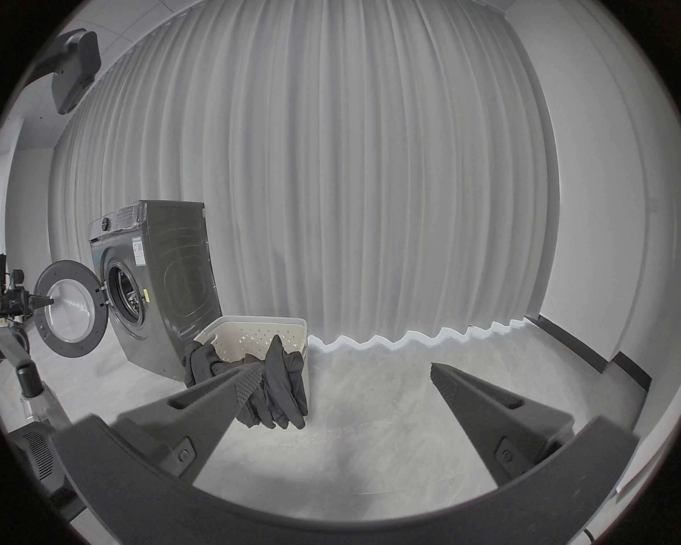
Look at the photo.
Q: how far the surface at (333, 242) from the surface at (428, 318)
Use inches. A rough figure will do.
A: I get 27 in.
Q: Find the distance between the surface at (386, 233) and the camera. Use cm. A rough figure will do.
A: I'd estimate 86 cm.
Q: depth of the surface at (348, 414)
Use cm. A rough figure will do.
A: Approximately 62 cm.
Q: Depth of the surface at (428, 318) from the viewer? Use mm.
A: It's 995 mm away.
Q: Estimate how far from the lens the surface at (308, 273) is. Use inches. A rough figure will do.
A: About 37 in from the camera.
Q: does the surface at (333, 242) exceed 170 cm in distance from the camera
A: No.
